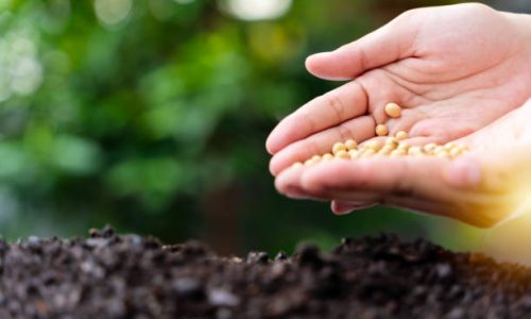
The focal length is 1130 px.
Tell me the actual length of the pile of soybeans. Use centimetres. 9.3 centimeters
How far from the camera would you say the pile of soybeans is? Use centimetres. 60.6 centimeters
